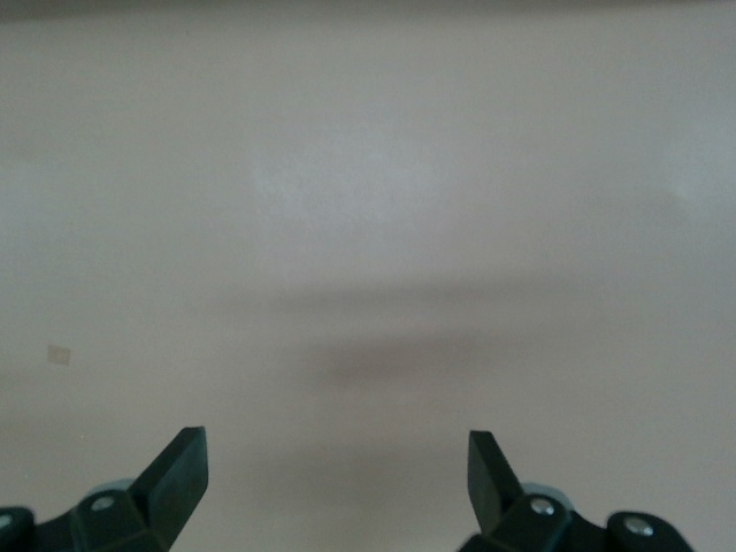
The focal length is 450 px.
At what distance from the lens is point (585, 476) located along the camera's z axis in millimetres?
602

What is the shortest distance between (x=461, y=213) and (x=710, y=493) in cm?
51.2

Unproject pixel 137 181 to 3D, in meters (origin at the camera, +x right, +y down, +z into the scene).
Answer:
(-0.301, -0.125, 0.570)

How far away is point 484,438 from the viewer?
0.139 m

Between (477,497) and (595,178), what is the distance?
1.781ft

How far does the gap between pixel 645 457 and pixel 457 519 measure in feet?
0.886

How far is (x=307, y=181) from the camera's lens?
0.570 meters

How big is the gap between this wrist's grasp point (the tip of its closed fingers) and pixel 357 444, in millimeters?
467

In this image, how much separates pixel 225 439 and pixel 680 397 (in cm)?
61.5

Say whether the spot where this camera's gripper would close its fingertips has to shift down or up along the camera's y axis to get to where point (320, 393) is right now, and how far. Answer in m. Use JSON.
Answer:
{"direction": "down", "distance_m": 0.095}

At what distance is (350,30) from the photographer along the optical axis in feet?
1.811

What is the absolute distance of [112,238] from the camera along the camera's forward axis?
0.576 m

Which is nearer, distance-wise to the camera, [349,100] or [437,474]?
[349,100]

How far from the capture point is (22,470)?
0.604 meters

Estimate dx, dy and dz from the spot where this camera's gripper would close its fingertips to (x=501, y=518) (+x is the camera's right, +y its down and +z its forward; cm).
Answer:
(4.4, 0.0, -5.3)

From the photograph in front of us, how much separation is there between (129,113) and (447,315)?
0.484 m

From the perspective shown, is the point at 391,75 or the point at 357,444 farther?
the point at 357,444

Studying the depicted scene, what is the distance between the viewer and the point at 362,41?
0.553 metres

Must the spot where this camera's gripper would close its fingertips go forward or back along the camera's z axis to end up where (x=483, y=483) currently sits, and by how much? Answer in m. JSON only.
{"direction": "back", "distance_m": 0.036}

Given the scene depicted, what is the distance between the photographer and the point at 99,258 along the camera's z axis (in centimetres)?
57.9

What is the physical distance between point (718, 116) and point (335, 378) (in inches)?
23.52

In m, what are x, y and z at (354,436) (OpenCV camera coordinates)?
(-0.022, 0.214, 0.599)

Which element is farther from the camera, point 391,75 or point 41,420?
point 41,420

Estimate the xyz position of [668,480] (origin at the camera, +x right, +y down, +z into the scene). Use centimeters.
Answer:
(40.6, 27.6, 60.0)

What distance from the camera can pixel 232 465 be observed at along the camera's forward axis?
1.978 ft
